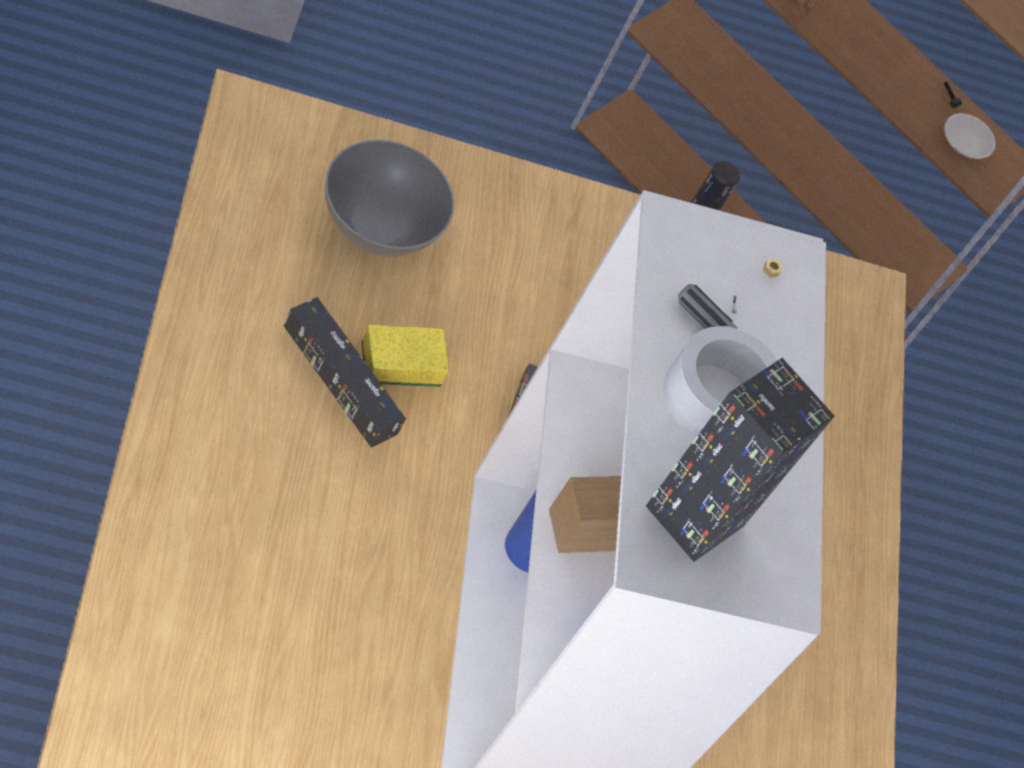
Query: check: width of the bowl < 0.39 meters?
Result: Yes.
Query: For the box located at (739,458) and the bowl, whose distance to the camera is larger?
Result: Between the box located at (739,458) and the bowl, the one lying at greater depth is the bowl.
